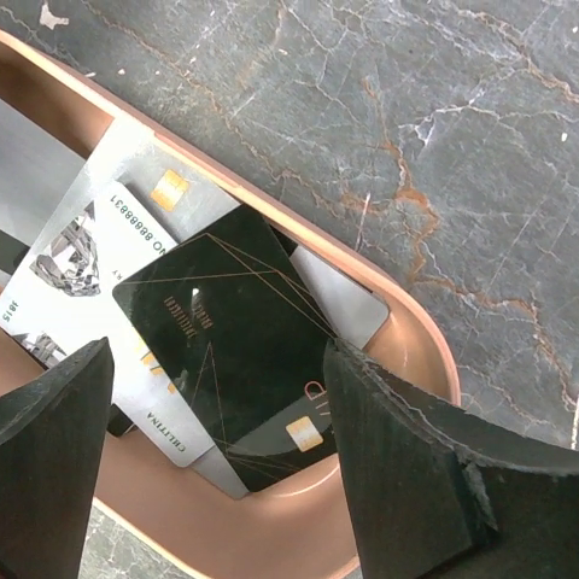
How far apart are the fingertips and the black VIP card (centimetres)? 1.8 cm
